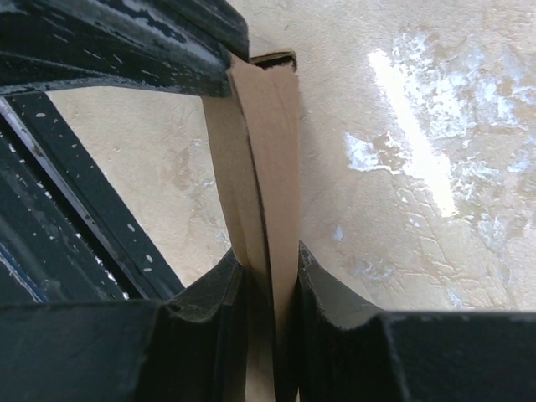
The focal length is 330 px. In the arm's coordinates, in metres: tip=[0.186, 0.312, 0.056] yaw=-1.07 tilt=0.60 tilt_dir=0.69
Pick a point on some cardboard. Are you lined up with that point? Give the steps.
Cardboard: at (252, 125)
Where the gripper would land if it went straight down: (271, 245)
Error right in the image ≈ 0.003 m
Error up in the image ≈ 0.055 m
Image right, in the arm's axes = (cos(yaw), sin(yaw)) = (cos(-1.07), sin(-1.07)) = (0.480, -0.877)
Image up, in the arm's axes = (-sin(yaw), cos(yaw)) = (0.877, 0.480)
Move = error right × image right + error up × image up = 0.003 × (0.480, -0.877) + 0.055 × (0.877, 0.480) = (0.050, 0.024) m
Target = tip + move = (0.186, 0.312) + (0.050, 0.024) = (0.236, 0.336) m
Distance to move = √(0.050² + 0.024²) = 0.055 m
Lined up (within 0.02 m)? 0.055 ≥ 0.02, so no
